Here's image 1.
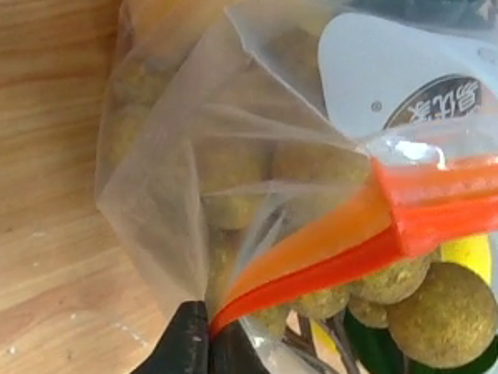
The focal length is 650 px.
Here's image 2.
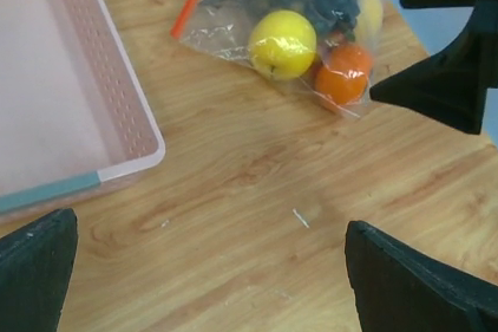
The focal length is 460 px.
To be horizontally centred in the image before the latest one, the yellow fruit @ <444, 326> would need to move left.
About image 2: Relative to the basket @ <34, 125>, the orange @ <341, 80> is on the right in the image.
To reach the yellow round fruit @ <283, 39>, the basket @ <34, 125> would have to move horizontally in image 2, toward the right.
